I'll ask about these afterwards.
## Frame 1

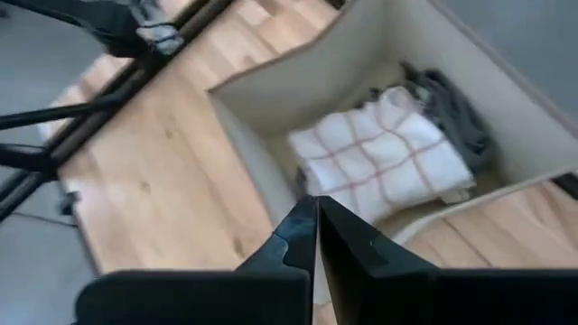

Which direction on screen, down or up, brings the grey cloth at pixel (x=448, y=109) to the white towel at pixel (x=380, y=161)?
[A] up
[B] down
B
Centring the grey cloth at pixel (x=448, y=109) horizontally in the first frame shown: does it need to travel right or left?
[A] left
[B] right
A
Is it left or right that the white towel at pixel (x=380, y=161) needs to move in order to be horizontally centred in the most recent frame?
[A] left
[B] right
A
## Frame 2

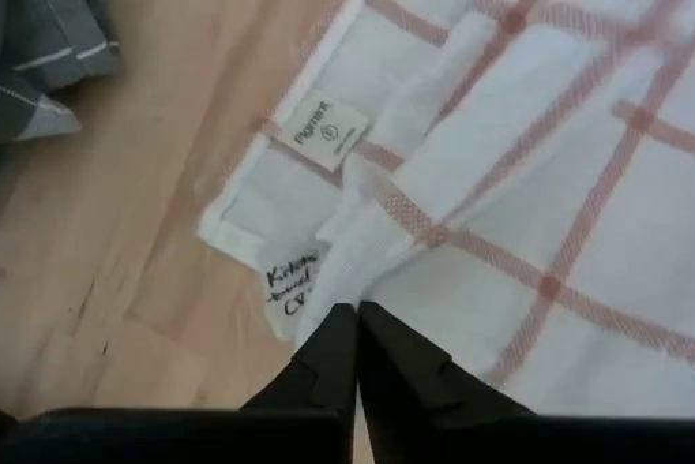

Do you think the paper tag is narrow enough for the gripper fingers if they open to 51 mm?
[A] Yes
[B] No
A
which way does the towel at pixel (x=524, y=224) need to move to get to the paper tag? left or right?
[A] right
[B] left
B
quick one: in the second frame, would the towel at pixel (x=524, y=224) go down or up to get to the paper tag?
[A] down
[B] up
B
